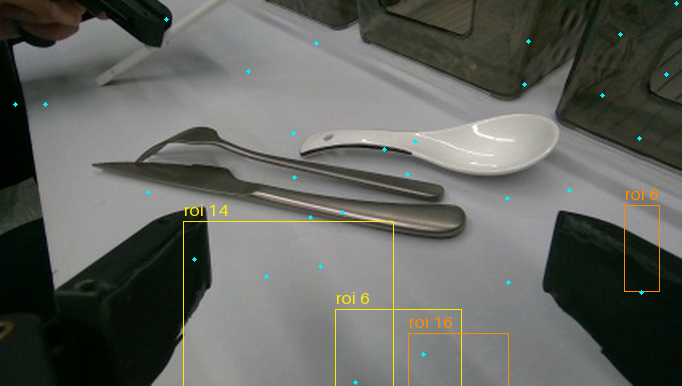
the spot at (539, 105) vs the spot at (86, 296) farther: The spot at (539, 105)
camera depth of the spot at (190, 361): 14 centimetres
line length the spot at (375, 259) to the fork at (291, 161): 8 centimetres
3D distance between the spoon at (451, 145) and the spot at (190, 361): 16 centimetres
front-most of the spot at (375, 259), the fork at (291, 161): The spot at (375, 259)
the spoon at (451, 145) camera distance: 18 centimetres
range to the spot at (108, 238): 19 centimetres
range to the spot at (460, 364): 12 centimetres
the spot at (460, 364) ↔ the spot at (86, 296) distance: 12 centimetres
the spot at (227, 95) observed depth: 27 centimetres
